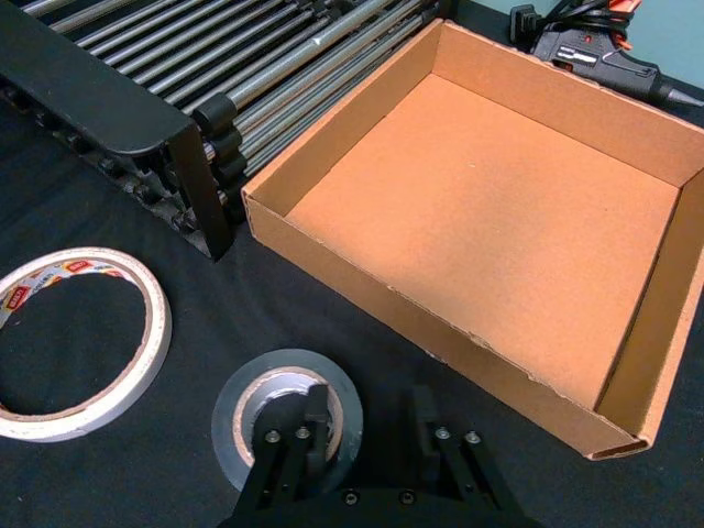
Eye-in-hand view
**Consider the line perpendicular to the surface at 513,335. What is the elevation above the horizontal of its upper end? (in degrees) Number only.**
89

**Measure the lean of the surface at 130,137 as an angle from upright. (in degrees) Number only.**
88

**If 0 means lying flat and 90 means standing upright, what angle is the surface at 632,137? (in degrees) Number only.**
89

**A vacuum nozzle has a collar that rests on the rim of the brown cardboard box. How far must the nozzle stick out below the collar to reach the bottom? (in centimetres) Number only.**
3.8

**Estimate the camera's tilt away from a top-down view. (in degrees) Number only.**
32

